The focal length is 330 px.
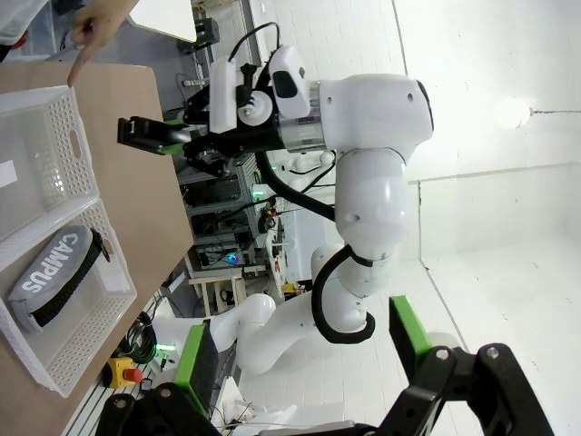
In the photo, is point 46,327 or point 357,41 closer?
point 46,327

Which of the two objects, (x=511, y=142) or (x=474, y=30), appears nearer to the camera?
(x=474, y=30)

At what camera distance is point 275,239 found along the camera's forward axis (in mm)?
2730

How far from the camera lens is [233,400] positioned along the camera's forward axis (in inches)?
46.46

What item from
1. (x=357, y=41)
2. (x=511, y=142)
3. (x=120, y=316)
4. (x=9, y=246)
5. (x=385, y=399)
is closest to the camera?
(x=9, y=246)

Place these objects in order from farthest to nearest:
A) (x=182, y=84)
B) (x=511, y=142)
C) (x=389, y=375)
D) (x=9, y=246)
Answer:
(x=511, y=142), (x=182, y=84), (x=389, y=375), (x=9, y=246)

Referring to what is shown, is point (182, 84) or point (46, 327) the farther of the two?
point (182, 84)

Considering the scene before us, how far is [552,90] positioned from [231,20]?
4297mm

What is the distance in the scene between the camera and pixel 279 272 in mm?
2596

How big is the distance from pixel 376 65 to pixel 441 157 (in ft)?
4.625

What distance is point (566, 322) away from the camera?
2535mm

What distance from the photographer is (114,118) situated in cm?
68.9

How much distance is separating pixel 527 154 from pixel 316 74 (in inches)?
120.17

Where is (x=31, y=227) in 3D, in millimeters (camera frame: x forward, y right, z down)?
(398, -405, 7)

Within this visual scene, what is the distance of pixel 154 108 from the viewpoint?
890 mm

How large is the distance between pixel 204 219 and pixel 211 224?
86 millimetres

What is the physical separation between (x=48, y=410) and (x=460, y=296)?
158.81 inches

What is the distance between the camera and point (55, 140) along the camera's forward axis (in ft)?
1.561

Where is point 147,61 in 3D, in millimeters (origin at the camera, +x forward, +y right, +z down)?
(2354, -1213, -1356)

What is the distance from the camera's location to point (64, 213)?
443 millimetres

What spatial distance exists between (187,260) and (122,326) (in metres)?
2.272

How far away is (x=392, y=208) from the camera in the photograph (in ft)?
1.194

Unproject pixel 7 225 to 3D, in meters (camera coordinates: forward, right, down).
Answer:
(0.367, -0.432, 0.004)
